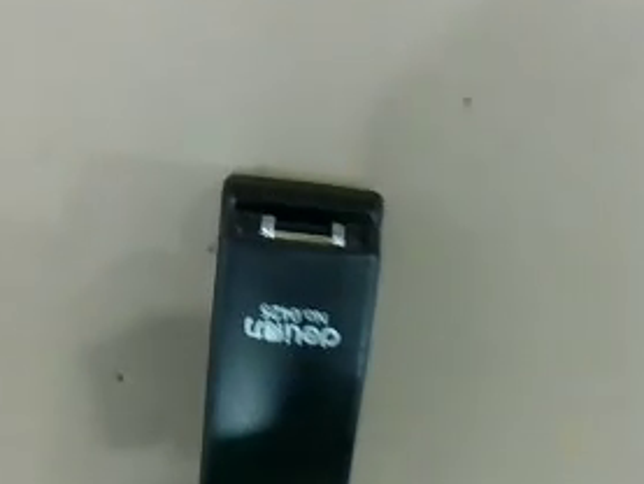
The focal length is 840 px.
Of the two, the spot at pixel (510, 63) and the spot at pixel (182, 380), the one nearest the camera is the spot at pixel (510, 63).
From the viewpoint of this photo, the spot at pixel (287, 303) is 0.142 meters away.
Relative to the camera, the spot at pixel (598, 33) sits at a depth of 0.160 meters.
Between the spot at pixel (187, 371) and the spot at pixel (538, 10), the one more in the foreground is the spot at pixel (538, 10).
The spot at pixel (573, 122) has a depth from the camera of 0.167 meters.
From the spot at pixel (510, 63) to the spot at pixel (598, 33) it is 0.019 meters.
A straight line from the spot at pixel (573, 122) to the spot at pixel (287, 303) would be 0.072 meters long.
